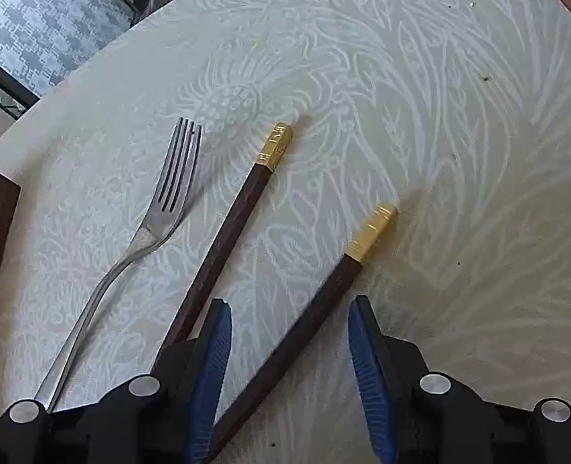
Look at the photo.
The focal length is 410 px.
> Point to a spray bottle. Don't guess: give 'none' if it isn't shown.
none
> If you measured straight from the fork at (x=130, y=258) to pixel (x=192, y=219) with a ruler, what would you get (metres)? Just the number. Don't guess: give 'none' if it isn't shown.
0.040
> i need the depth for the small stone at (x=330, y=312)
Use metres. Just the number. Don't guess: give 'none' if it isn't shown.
none
